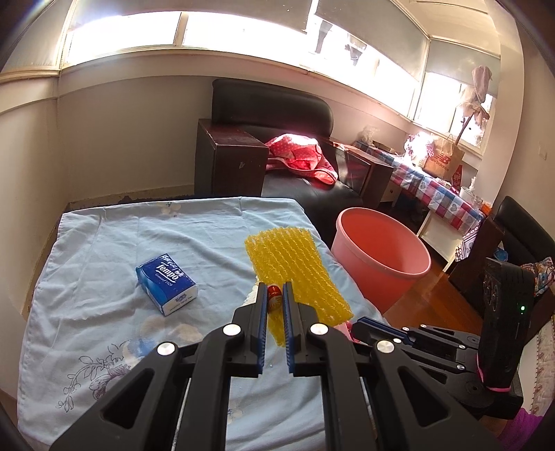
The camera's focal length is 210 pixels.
In the comparison between pixel column 152, row 112 and pixel column 449, row 242, the closer to the camera is pixel column 152, row 112.
The distance from the camera to pixel column 162, row 276 is 23.6 centimetres.
The segment joining pixel column 449, row 242 and pixel column 293, row 140 has a length of 133.2 centimetres.
A straight line from pixel column 152, row 112 to pixel column 392, row 90 would be 214.2 centimetres long.
The distance from the camera to pixel column 358, row 116 is 159.2 centimetres.
Looking through the camera, pixel column 392, row 90 is about 156.6 centimetres away.
Of pixel column 293, row 140 and pixel column 204, row 291, the one with the larger depth is pixel column 293, row 140.
The 3D distance between pixel column 204, row 291 and pixel column 358, row 116 comes to 193.5 centimetres.
